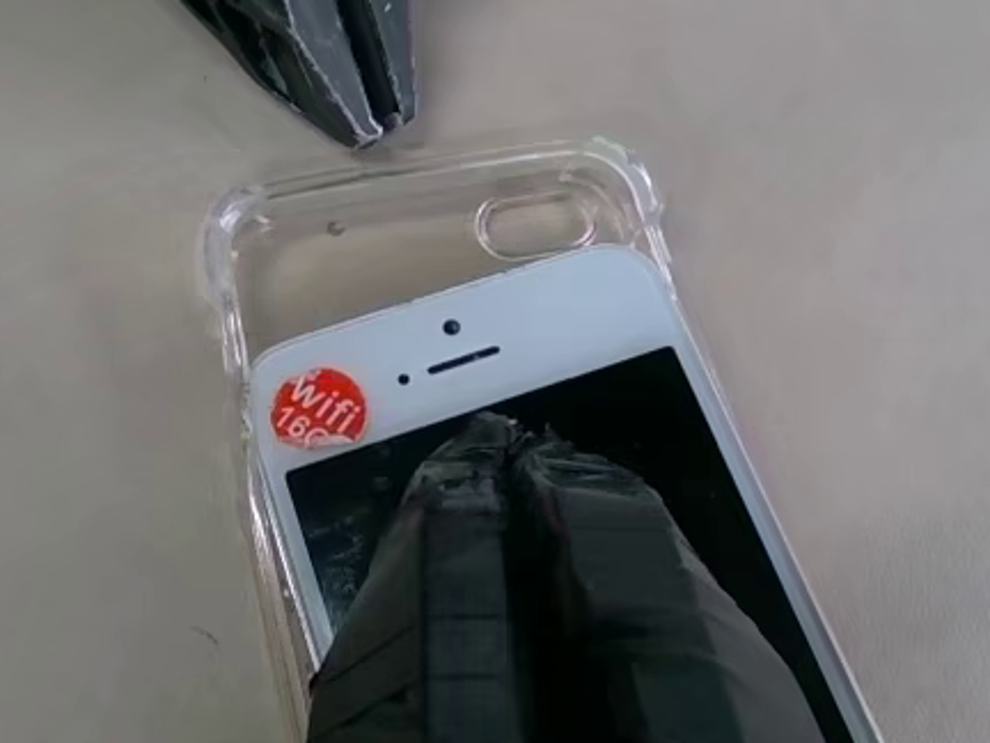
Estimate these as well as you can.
depth reading for the white smartphone: 112 millimetres.
the round red sticker breadth: 11 millimetres.
